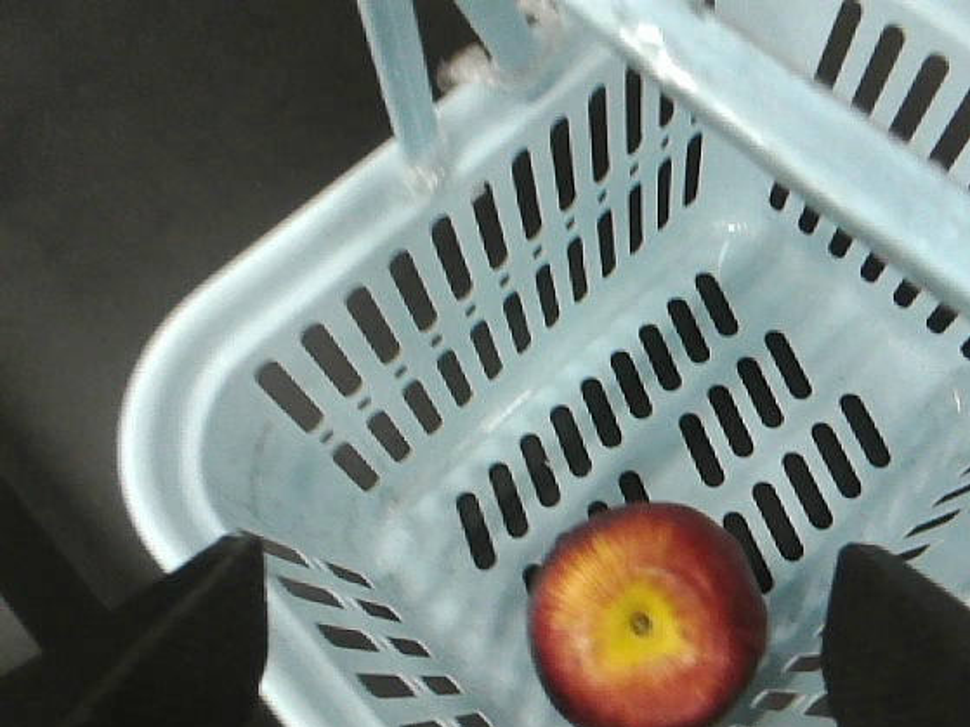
Question: Were this image turned on its side counterclockwise, would the handle be shown above or below the apple?
Answer: Above

Question: If the handle and the apple were towed in a line straight toward the camera, would the handle be in front?
Answer: Yes

Question: Which vertical line of a 3x3 composition grid lies farther from the apple: right or left?
Answer: Left

Question: When listing objects in order starting from the image's right edge, does the handle come before or after the gripper?
Answer: Before

